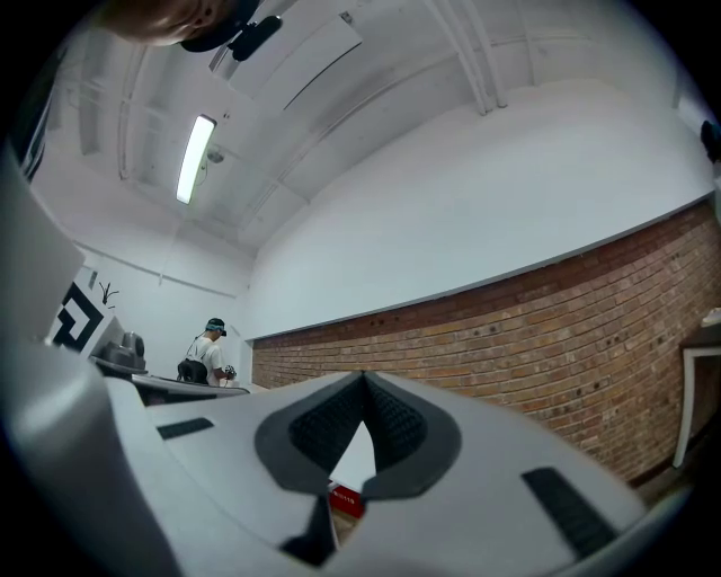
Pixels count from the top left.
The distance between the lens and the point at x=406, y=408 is 6 cm.
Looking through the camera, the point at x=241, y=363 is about 233 cm away.
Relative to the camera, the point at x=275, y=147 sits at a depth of 152 cm.
